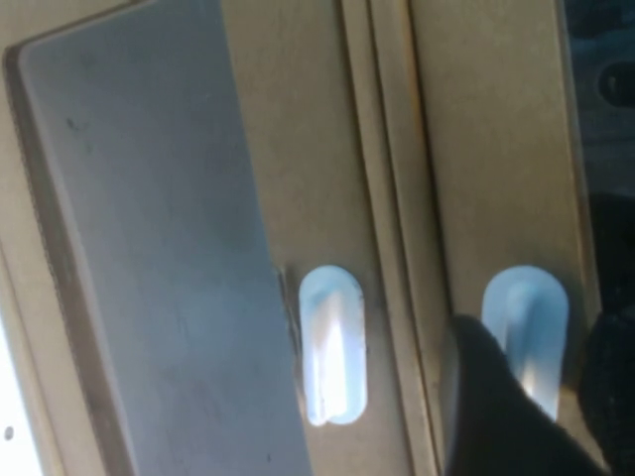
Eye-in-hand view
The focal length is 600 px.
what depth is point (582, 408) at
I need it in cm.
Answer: 11.9
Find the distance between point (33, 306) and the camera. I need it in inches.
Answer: 7.4
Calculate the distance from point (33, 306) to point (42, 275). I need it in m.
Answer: 0.013
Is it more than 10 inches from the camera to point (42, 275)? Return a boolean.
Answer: False
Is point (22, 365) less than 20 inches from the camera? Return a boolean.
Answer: True
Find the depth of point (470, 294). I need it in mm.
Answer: 125
